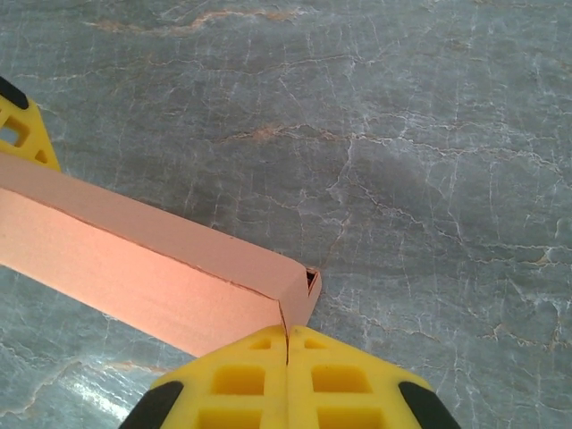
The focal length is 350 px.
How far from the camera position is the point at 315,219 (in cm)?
23.1

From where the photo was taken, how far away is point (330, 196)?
23.3 cm

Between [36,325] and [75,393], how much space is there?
0.174ft

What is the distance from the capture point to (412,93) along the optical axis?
245 millimetres

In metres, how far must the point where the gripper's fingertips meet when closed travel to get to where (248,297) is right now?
0.02

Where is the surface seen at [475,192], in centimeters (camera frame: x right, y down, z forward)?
(12.0, -1.2, 22.5)

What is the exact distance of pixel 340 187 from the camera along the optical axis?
0.23 meters

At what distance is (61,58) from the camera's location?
11.05 inches

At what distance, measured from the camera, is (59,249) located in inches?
4.77

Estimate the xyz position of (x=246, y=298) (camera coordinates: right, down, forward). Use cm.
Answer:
(-1.2, 2.4, 9.7)

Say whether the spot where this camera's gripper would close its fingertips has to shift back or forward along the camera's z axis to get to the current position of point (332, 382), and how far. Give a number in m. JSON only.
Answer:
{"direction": "back", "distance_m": 0.020}

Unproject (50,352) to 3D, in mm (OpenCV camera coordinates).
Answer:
(-156, 92, 226)

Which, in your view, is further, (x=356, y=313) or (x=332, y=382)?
(x=356, y=313)

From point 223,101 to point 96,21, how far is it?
0.14m

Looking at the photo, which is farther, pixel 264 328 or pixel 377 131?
pixel 377 131

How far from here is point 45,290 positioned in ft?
0.78

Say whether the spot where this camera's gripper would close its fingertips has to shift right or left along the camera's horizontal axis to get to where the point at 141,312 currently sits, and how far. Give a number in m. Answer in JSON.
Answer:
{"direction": "left", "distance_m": 0.049}

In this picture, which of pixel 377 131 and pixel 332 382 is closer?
pixel 332 382

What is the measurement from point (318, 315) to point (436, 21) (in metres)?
0.23

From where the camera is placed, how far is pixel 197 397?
0.06m

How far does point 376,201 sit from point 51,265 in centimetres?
17.9

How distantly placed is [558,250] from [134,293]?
237 mm

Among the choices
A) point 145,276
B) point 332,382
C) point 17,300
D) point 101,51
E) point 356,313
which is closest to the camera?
point 332,382

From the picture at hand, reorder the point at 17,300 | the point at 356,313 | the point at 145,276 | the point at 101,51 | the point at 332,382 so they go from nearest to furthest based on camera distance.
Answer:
the point at 332,382, the point at 145,276, the point at 356,313, the point at 17,300, the point at 101,51

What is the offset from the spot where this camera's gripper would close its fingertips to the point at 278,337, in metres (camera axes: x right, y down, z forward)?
(-0.003, -0.005, -0.010)

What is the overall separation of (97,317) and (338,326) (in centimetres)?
15.7

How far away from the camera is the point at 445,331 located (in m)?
0.21
